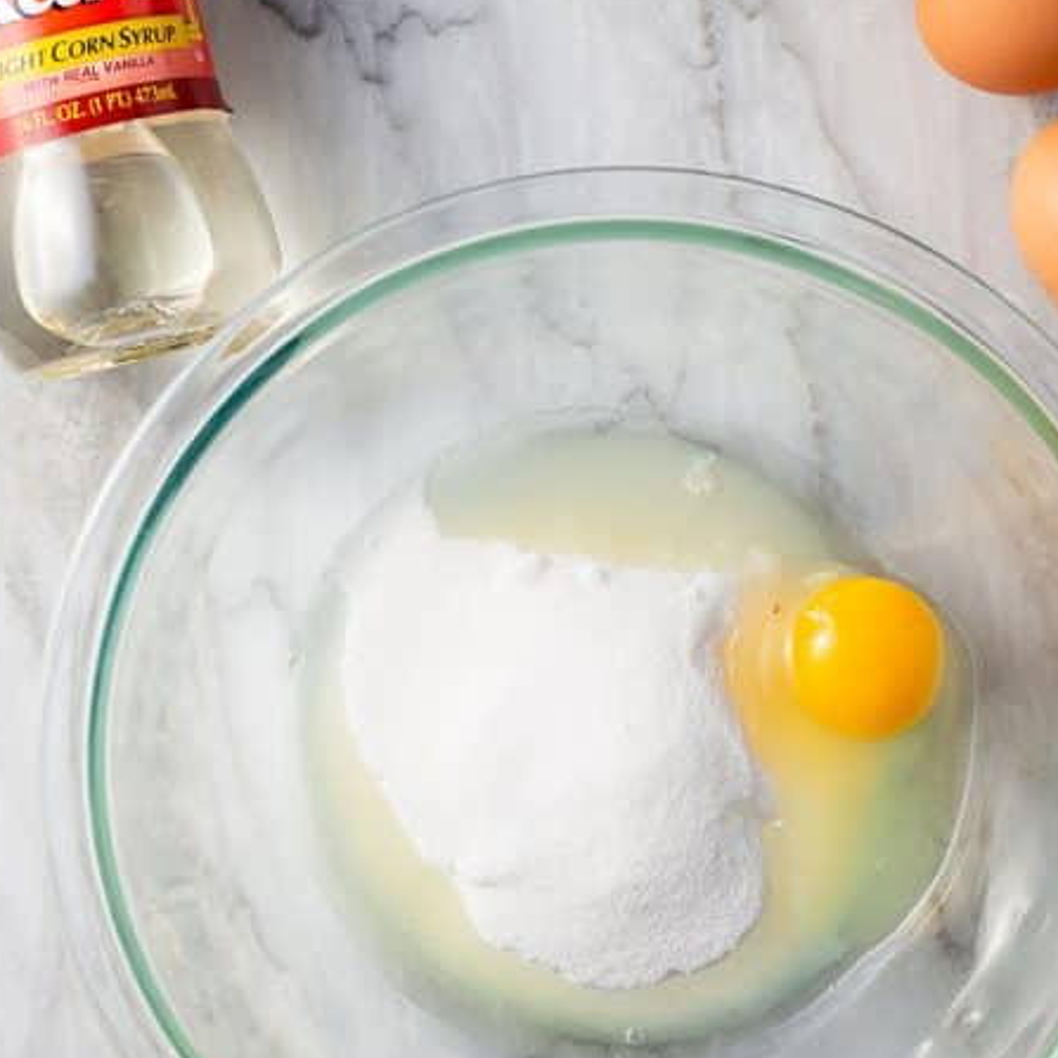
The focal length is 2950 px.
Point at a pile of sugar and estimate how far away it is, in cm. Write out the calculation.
Pixel: (557, 749)
Endpoints: (382, 519), (720, 957)
Size in pixels = √((720 - 382)² + (957 - 519)²) = 553 px
Physical size ≈ 12.3 cm
Distance = focal length × physical size / size in pixels = 2950 × 12.3 / 553 = 65.6 cm
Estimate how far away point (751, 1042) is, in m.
0.685
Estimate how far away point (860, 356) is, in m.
0.683
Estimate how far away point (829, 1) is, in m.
0.688
